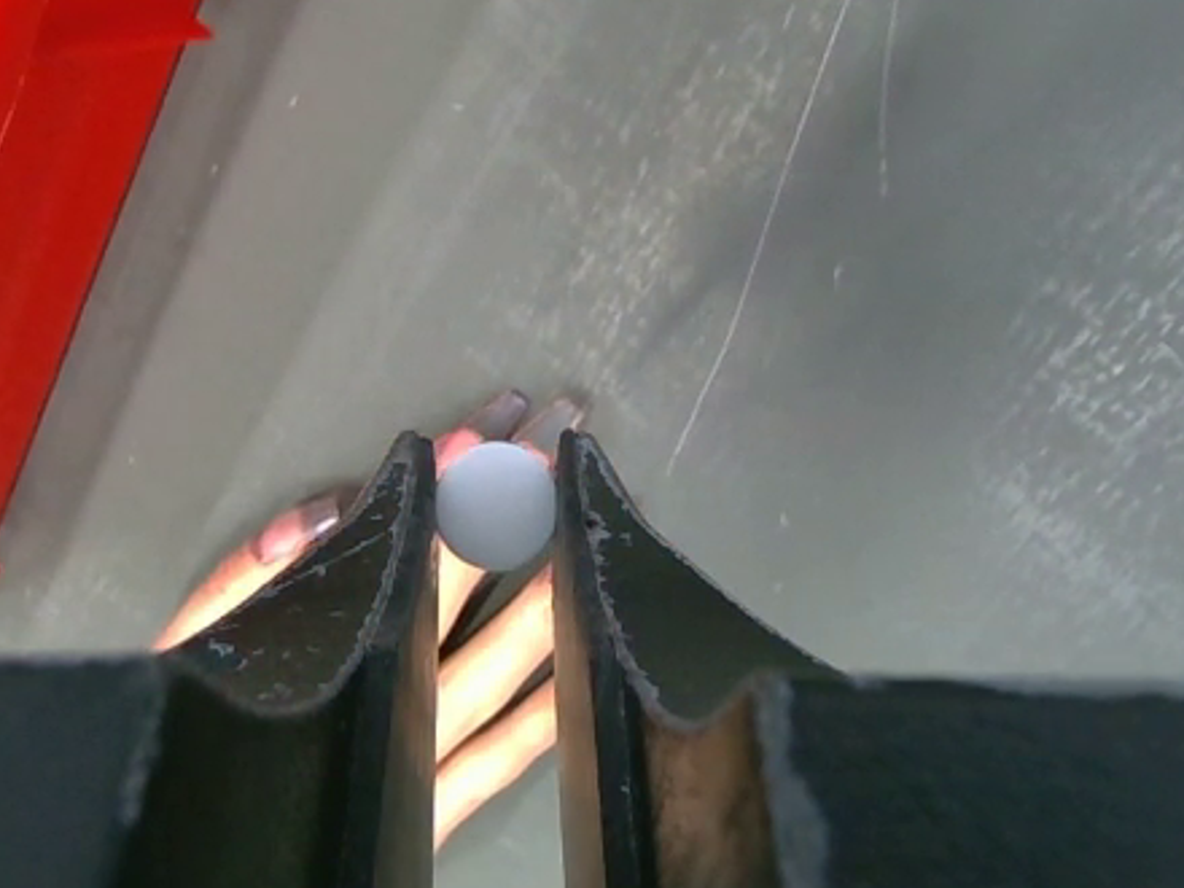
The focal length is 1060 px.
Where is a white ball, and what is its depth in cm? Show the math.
Pixel: (499, 491)
Endpoints: (496, 442), (496, 569)
Span in pixels = 569 − 442 = 127 px
Real span ≈ 1.7 cm
Distance from the camera = focal length × real span / span in pixels = 1060 × 1.7 / 127 = 14.2 cm
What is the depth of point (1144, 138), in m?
0.170
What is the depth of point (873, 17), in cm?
18.0
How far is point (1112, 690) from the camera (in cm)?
3.5
